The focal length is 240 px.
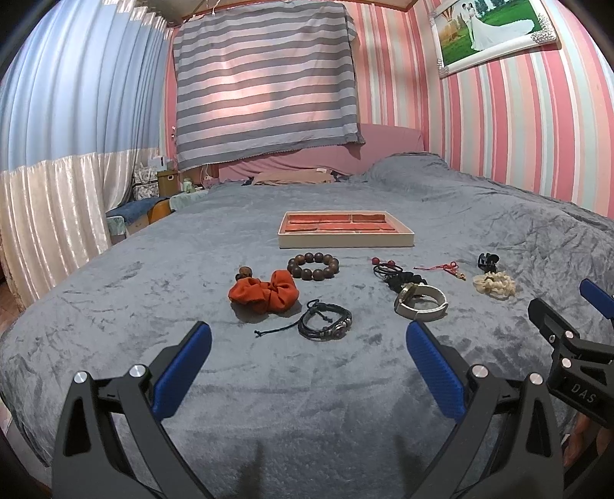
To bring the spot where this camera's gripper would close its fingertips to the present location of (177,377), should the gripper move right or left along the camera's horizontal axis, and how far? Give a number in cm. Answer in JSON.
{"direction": "left", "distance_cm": 4.9}

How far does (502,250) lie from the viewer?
1.495ft

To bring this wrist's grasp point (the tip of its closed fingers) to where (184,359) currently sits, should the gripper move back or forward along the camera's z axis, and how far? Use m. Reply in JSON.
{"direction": "back", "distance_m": 0.053}

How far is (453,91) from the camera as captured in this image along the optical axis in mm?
1344

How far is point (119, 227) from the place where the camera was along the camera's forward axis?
136.9 centimetres

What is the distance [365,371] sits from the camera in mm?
215

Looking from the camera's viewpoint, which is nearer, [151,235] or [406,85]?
[151,235]

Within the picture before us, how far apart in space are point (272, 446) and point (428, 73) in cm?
267.9

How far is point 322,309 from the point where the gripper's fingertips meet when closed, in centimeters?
19.4

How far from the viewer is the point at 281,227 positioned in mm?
595

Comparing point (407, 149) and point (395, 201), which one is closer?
point (395, 201)

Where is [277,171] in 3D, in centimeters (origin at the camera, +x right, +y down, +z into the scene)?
(-27.7, -73.1, 204.6)

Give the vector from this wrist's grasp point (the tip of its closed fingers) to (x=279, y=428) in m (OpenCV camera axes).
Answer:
(-0.023, 0.113, 0.026)

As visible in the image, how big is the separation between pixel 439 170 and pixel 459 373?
6.194 ft

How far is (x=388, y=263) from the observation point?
0.442 metres

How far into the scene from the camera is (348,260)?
0.473 m

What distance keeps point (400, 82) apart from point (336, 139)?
1.028 m

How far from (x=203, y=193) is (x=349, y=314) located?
2010mm

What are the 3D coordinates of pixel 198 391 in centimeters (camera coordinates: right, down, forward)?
(-10.9, 14.0, 18.8)

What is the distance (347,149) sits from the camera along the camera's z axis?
201.6 centimetres

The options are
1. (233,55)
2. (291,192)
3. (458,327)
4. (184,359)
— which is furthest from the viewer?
(233,55)

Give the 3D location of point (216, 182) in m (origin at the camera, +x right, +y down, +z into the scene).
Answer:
(-0.877, -0.661, 2.090)

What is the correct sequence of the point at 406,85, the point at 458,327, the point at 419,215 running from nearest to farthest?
the point at 458,327 → the point at 419,215 → the point at 406,85

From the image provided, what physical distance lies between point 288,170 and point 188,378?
6.978 ft

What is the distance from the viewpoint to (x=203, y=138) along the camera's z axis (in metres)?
1.894

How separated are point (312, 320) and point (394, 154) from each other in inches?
78.79

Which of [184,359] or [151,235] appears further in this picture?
[151,235]
